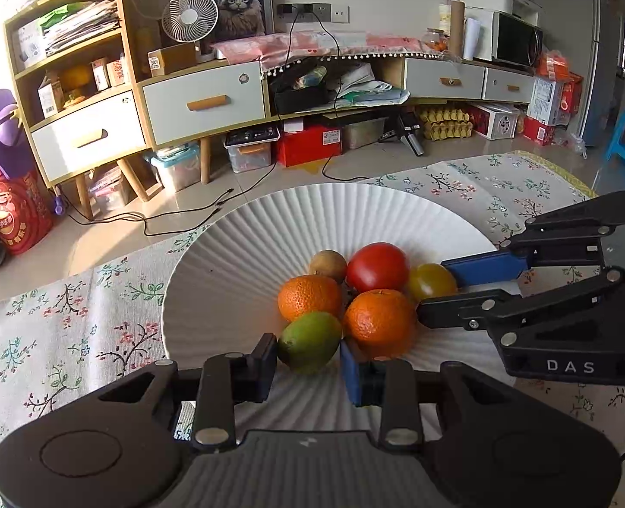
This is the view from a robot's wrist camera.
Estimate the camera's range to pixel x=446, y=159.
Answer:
1.140m
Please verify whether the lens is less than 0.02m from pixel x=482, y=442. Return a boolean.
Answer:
false
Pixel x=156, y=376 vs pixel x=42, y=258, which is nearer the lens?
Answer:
pixel x=156, y=376
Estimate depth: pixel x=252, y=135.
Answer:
0.995m
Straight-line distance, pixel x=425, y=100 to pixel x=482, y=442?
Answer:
1.319m
